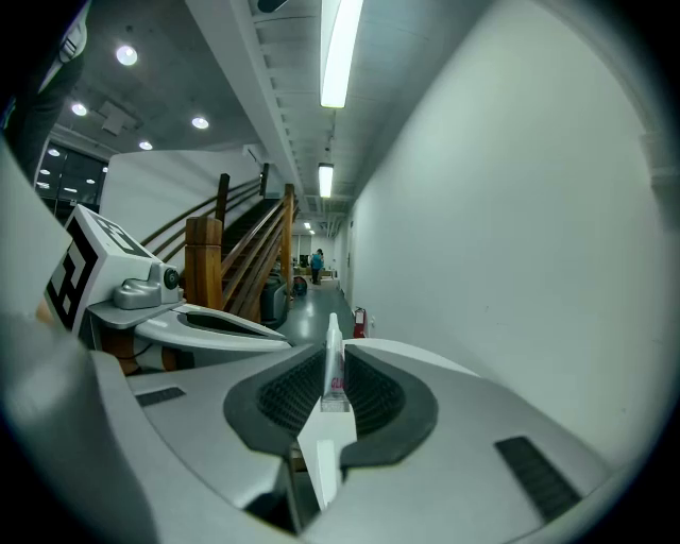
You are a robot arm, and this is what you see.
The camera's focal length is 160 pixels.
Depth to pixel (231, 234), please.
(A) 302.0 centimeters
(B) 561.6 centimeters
A
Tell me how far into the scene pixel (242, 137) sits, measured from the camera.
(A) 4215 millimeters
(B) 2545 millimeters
A
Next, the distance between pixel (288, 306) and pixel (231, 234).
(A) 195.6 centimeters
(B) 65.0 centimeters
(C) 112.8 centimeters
A
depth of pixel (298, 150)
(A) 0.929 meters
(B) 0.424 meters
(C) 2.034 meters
C
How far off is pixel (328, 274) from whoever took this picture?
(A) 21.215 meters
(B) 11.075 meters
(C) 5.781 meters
C
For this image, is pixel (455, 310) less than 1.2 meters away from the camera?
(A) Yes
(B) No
A
